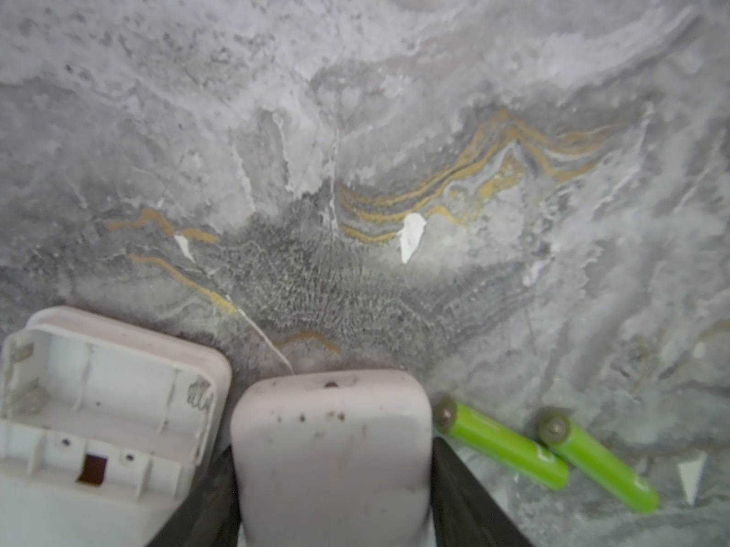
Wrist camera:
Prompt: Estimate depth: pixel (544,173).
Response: About 9.1 cm from the camera.

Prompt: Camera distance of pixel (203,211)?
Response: 7.8 cm.

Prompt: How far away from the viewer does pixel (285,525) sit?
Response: Approximately 7.7 cm.

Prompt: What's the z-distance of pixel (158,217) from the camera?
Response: Looks like 7.7 cm.

